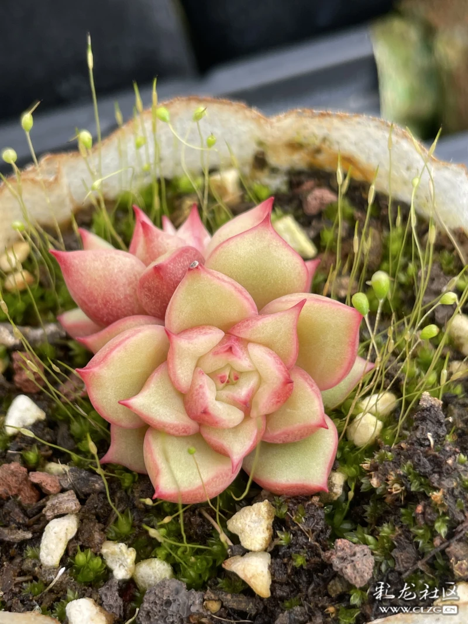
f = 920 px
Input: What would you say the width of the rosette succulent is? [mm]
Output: 30mm.
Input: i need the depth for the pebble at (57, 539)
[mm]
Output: 84mm.
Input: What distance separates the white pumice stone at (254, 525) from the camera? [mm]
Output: 82mm.
